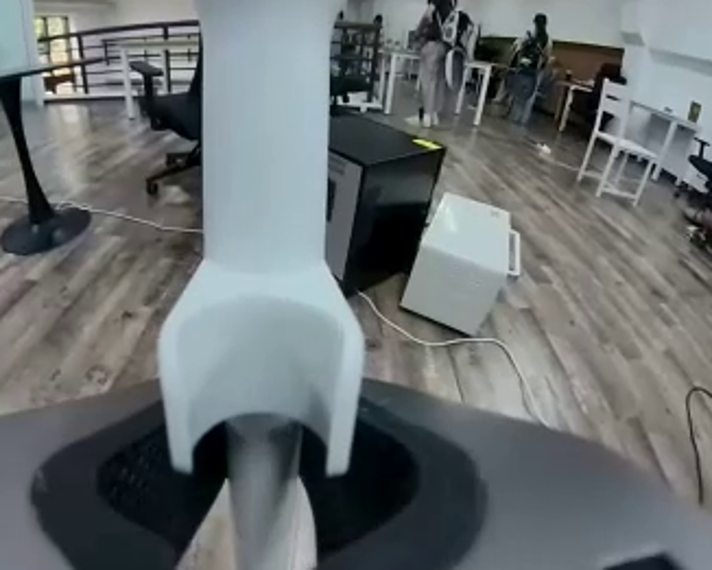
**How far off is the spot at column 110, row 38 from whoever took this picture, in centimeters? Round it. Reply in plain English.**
The spot at column 110, row 38 lies at roughly 256 centimeters from the camera.

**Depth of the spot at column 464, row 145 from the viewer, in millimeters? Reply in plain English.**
The depth of the spot at column 464, row 145 is 2821 millimeters.

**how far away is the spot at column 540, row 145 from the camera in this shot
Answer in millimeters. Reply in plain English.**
From where the picture was taken, the spot at column 540, row 145 is about 3359 millimeters away.

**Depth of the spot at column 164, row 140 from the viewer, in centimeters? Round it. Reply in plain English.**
The estimated depth of the spot at column 164, row 140 from the camera is 198 centimeters.

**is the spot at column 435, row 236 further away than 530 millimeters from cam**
yes

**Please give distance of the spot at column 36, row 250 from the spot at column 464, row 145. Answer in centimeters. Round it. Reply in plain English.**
The spot at column 464, row 145 lies at a distance from the spot at column 36, row 250 of about 316 centimeters.

